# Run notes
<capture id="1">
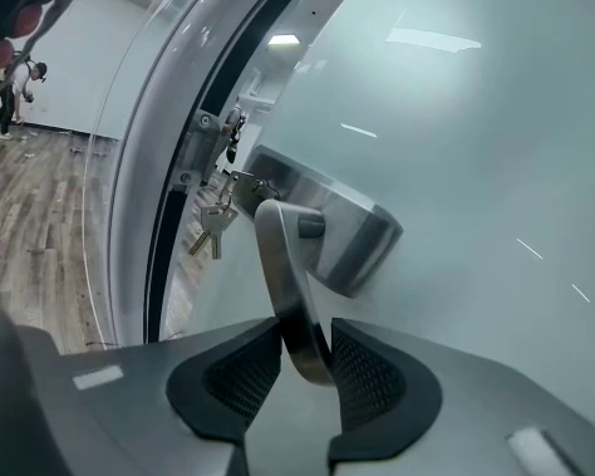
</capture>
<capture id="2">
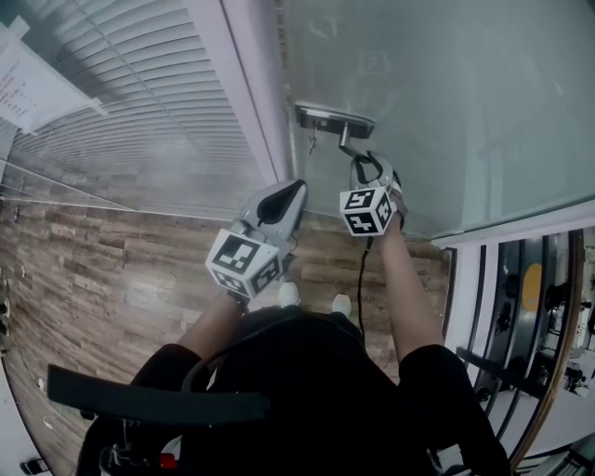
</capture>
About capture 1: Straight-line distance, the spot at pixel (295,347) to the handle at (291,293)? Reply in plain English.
Straight line: 1.3 in.
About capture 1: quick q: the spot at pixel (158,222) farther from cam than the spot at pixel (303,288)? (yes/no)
Yes
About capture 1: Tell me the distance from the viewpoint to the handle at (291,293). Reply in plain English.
The depth is 4.0 in.
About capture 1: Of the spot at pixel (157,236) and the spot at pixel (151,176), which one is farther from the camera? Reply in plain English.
The spot at pixel (157,236) is farther.
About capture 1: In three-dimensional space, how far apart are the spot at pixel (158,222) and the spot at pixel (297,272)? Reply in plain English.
6.6 in or so.
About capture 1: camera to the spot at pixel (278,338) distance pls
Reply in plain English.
4.0 in.
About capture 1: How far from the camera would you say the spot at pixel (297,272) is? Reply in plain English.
4.0 in from the camera.
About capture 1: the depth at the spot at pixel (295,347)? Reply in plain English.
4.0 in, roughly.
